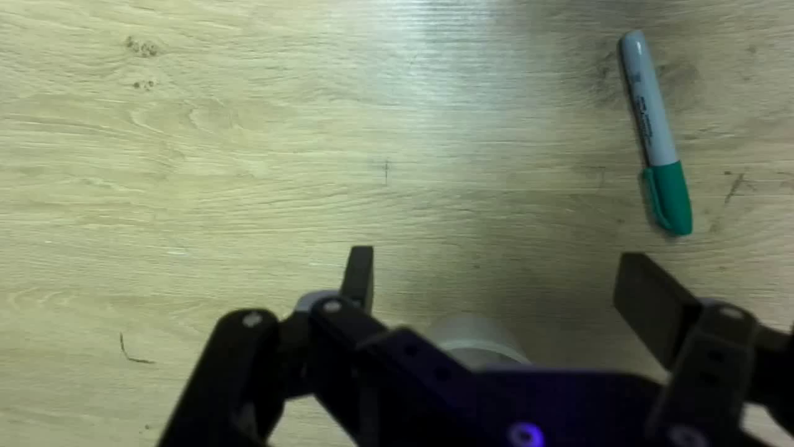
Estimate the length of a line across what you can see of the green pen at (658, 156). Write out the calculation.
True size ≈ 13.4 cm
Endpoints: (627, 33), (679, 235)
Size in pixels = √((679 - 627)² + (235 - 33)²) = 209 px
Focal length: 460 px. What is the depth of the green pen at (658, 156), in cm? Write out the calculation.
Distance = focal length × true size / size in pixels = 460 × 13.4 / 209 = 29.5 cm
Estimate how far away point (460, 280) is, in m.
0.347
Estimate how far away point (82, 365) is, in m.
0.415
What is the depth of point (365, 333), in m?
0.102
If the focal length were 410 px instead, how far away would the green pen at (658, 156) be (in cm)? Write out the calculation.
Distance = focal length × true size / size in pixels = 410 × 13.4 / 209 = 26.3 cm
